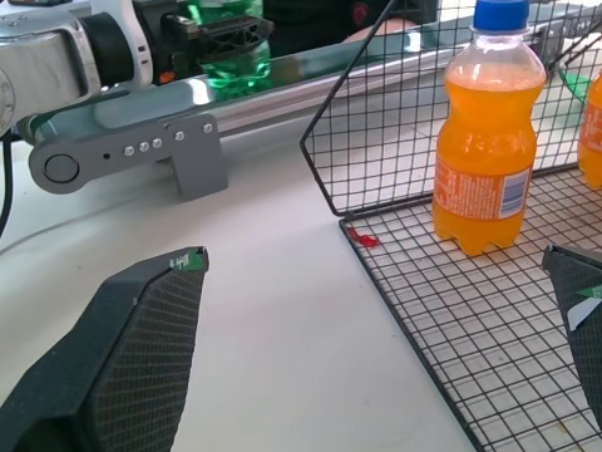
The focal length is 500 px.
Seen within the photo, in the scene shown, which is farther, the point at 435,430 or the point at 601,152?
the point at 601,152

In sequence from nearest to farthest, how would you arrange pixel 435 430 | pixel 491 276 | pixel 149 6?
pixel 435 430, pixel 491 276, pixel 149 6

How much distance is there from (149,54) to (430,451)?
31.7cm

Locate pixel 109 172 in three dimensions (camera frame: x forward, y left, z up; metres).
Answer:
(0.382, 0.144, 0.040)

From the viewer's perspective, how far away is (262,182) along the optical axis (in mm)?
442

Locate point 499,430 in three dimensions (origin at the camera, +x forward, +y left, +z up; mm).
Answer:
(221, -92, -95)

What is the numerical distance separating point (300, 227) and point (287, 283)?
64mm

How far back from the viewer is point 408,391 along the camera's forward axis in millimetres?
244

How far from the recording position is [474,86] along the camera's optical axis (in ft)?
0.912

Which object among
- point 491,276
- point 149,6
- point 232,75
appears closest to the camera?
point 491,276

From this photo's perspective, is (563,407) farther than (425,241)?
No

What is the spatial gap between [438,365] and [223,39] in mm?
290

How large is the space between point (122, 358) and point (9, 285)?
1.121 ft

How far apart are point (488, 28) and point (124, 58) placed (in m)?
0.246

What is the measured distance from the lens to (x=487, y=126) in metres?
0.283

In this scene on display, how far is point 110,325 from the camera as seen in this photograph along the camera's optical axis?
6.8 cm

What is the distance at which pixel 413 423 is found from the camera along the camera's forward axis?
0.229m

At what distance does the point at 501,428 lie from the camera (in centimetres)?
22.1

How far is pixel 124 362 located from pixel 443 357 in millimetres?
224

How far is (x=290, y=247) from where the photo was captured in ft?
1.168

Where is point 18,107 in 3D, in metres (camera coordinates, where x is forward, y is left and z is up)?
(0.317, 0.175, 0.074)

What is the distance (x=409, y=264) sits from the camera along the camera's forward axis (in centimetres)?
32.8
